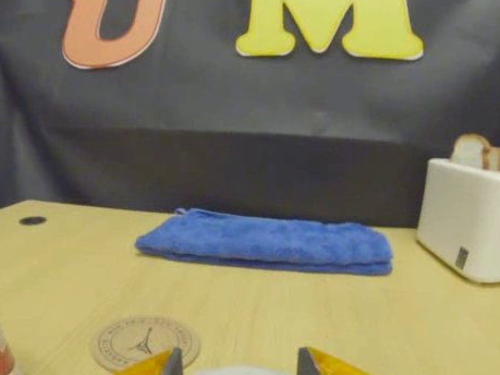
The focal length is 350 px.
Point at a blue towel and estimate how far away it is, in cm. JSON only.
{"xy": [204, 237], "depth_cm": 50.3}
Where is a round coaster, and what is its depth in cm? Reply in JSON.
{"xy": [136, 338], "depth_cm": 26.8}
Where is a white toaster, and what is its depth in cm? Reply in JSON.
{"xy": [485, 207], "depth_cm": 37.2}
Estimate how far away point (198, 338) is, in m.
0.282
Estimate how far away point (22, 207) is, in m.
0.694
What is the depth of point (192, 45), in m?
0.668
